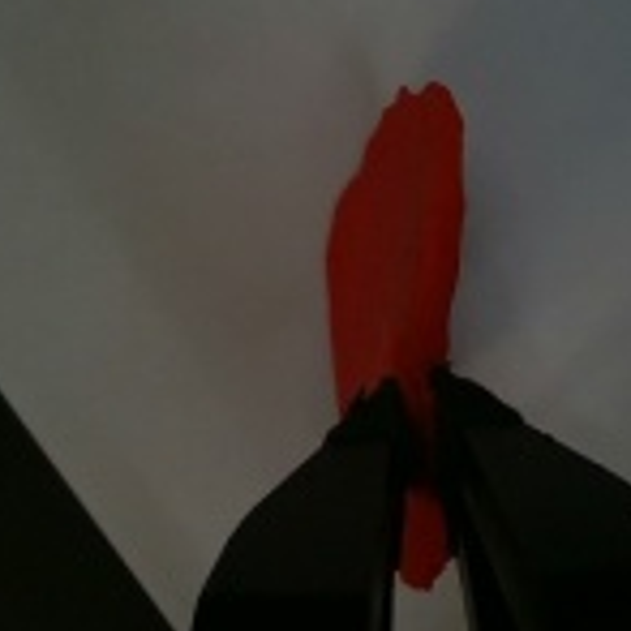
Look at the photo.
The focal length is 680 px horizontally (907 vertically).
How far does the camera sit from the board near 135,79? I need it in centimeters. Roughly 22.7 centimeters from the viewpoint.
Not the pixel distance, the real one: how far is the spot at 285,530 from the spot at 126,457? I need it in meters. Approximately 0.183 meters.
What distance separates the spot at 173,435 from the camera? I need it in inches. Maybe 9.8 inches.
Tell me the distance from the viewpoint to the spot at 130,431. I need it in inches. About 10.0 inches from the camera.
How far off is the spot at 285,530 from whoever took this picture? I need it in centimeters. It's 8.6 centimeters away.
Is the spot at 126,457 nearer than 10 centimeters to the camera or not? Nope.
